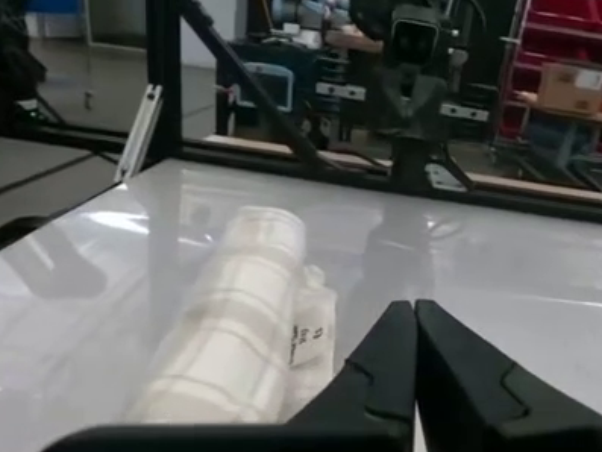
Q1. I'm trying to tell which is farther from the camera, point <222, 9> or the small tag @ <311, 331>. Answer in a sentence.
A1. It would be point <222, 9>.

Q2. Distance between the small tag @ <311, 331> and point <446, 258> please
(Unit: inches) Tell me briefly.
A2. roughly 9.1 in

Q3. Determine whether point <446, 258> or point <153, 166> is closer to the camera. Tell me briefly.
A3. Point <446, 258>, by the look of it.

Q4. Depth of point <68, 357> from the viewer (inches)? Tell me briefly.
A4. Roughly 13.2 in.

